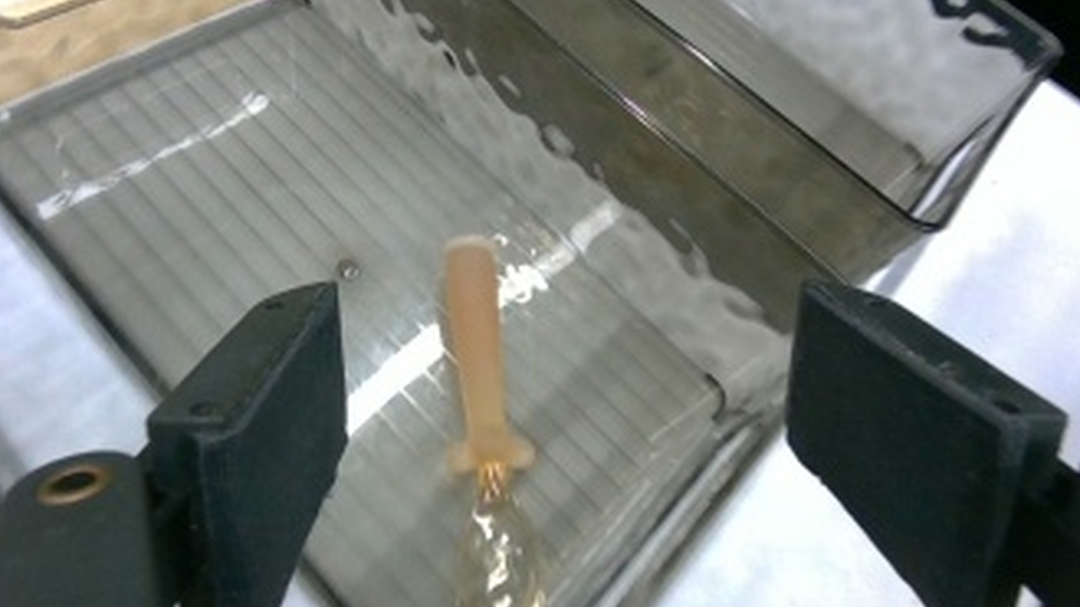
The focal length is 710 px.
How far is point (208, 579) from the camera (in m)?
0.067
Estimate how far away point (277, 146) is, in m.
0.272
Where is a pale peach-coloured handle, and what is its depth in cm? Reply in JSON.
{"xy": [490, 447], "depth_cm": 22.5}
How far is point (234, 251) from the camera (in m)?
0.247
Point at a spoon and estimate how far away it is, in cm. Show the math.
Pixel: (500, 595)
Edge pixels: (450, 446), (525, 441)
Span in pixels = √((525 - 450)² + (446 - 441)²) = 75 px
Real span ≈ 2.4 cm
Depth = focal length × real span / span in pixels = 710 × 2.4 / 75 = 22.7 cm
